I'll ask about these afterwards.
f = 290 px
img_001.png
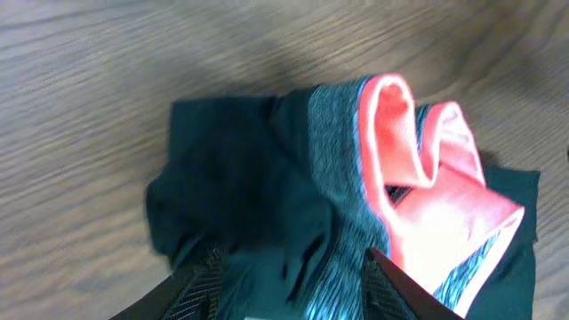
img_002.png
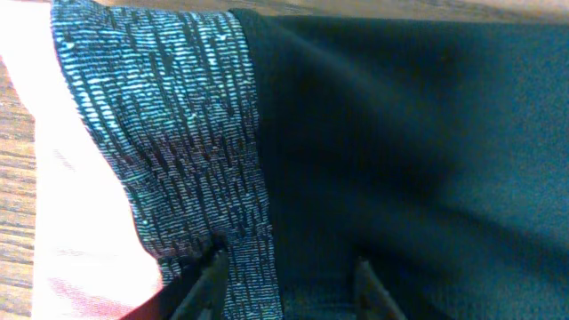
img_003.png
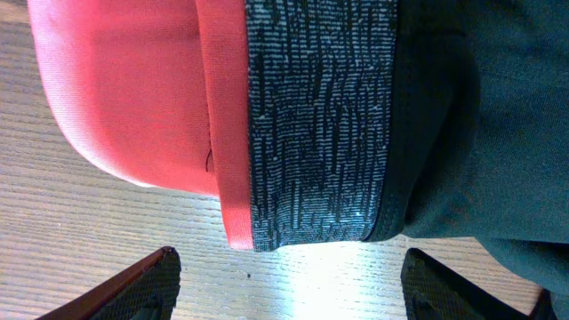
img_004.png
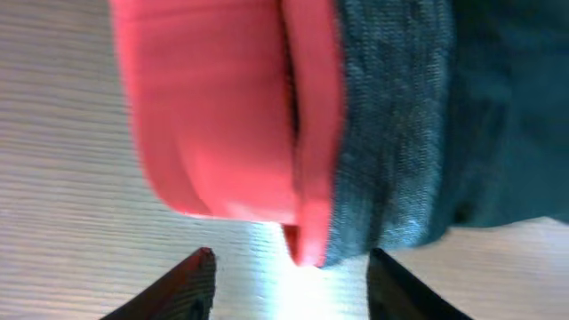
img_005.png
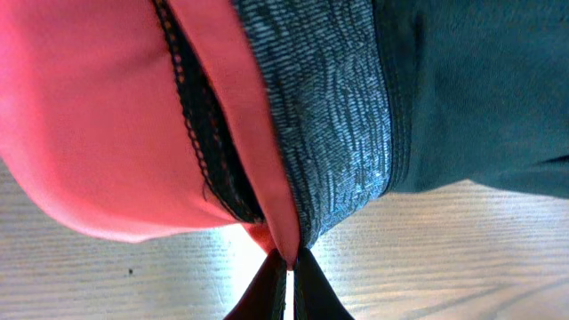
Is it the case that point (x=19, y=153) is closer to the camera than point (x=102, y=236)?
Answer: Yes
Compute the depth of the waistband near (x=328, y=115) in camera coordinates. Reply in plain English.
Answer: Approximately 96 mm.
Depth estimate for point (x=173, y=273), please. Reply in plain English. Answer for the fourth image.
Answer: I'd estimate 75 mm.
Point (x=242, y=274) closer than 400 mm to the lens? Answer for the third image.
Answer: Yes
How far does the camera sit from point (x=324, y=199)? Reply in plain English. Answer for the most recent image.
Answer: It's about 103 mm away.
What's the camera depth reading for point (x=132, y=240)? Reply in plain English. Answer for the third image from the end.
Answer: I'd say 156 mm.
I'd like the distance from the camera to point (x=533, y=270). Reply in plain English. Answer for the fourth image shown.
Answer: 179 mm or so.
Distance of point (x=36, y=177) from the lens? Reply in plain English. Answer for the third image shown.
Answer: I'd estimate 140 mm.
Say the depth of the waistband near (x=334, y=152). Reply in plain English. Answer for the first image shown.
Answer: It's roughly 140 mm from the lens.
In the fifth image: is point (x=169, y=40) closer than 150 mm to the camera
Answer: Yes
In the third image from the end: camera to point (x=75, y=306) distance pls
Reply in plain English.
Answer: I'd say 61 mm.
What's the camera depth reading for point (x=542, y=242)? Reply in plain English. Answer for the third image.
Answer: Looks like 137 mm.
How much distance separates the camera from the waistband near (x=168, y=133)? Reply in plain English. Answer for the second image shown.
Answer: Depth: 87 mm.
